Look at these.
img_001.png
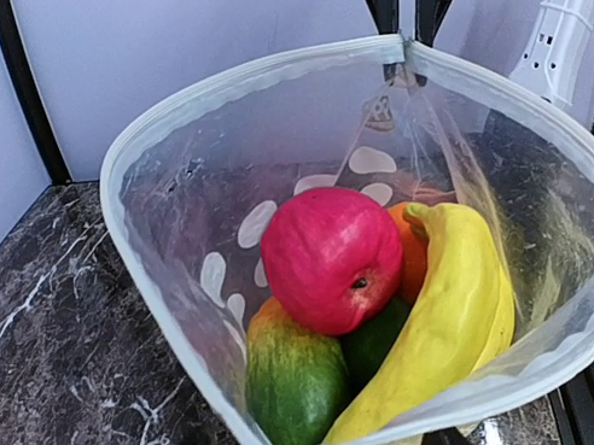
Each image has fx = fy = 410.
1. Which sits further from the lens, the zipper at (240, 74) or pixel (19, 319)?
I'd go with pixel (19, 319).
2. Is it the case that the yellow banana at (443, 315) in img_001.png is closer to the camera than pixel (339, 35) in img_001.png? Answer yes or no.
yes
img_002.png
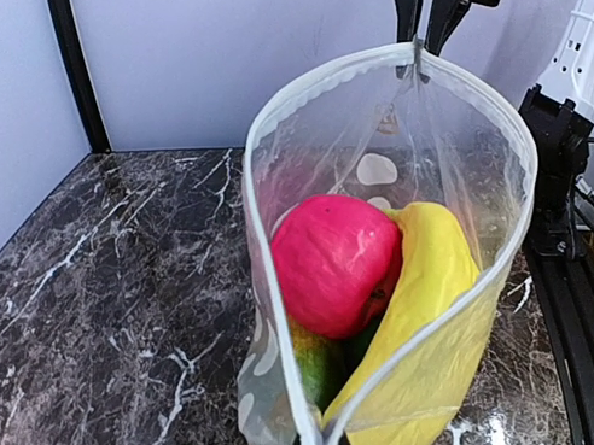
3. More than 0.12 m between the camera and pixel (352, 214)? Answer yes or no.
yes
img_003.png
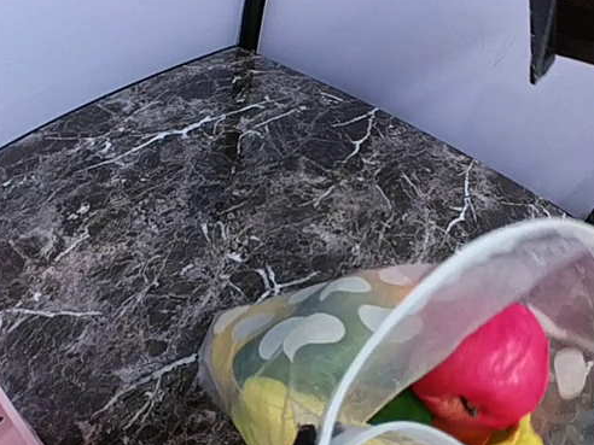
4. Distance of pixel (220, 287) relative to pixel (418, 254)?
Around 0.207 m, point to point.
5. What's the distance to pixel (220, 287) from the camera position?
Roughly 0.349 m.
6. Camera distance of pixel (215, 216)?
It's roughly 0.406 m from the lens.
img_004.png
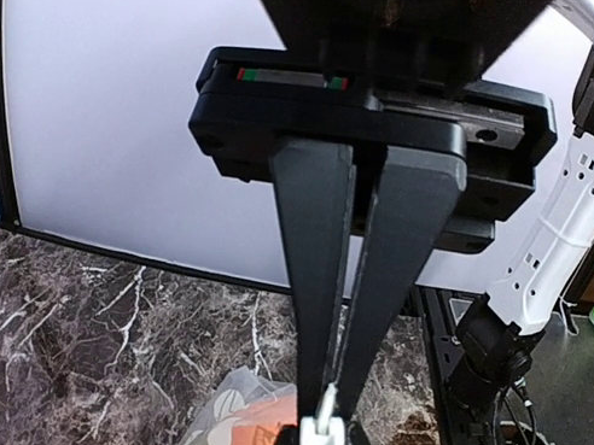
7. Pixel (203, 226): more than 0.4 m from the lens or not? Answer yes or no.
yes
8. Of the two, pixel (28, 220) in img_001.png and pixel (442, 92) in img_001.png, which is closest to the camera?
Pixel (442, 92) in img_001.png is closer to the camera.
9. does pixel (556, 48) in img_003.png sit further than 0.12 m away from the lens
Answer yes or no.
yes
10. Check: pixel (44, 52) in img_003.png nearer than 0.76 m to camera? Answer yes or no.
yes
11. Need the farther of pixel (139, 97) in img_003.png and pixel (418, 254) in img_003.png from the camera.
It would be pixel (139, 97) in img_003.png.
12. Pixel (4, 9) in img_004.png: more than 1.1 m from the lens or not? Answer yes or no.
no
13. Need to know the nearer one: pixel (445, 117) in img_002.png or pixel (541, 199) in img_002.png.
Pixel (445, 117) in img_002.png is nearer.
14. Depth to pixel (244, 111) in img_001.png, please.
Pixel (244, 111) in img_001.png sits about 0.160 m away.
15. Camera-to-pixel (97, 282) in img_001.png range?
0.452 m.
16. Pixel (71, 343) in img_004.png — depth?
Maybe 0.430 m.
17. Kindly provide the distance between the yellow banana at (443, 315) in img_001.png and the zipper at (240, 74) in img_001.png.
Estimated: 0.120 m.
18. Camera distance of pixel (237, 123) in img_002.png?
0.717 m, roughly.
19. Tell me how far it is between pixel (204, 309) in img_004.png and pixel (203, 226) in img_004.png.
0.146 m or so.
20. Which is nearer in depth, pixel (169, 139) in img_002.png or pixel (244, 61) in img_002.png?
Should be pixel (244, 61) in img_002.png.
